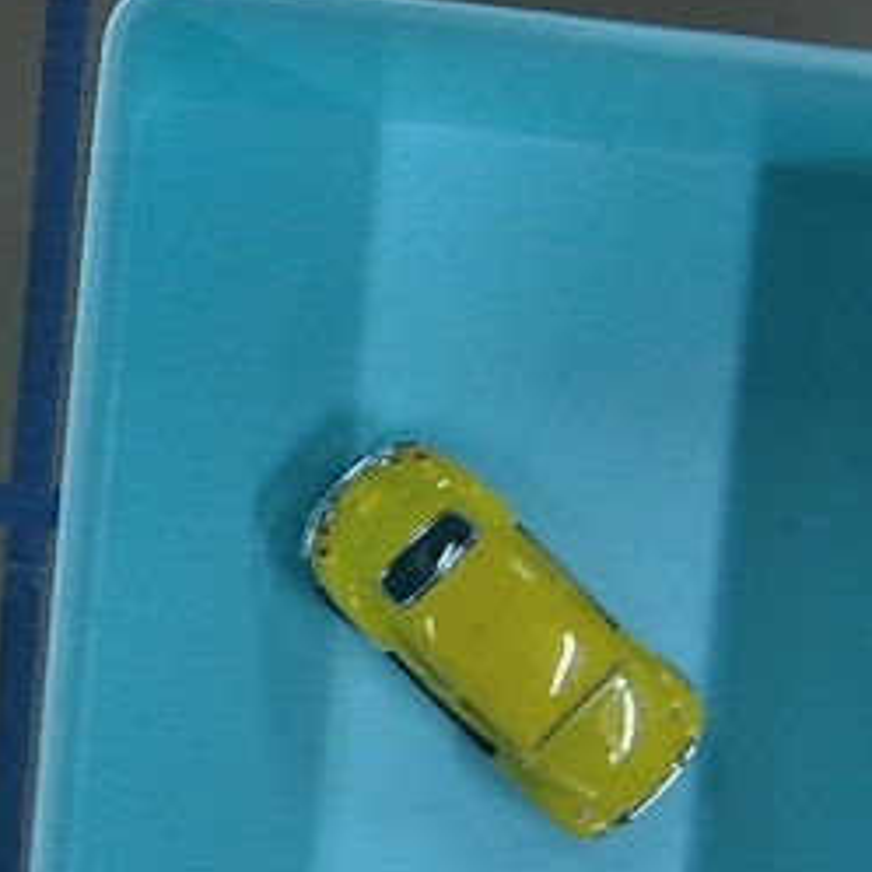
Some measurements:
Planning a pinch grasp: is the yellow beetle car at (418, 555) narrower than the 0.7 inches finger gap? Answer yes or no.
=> no
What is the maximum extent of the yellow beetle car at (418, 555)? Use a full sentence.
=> Judging from the image, the yellow beetle car at (418, 555) is about 4.3 inches long.
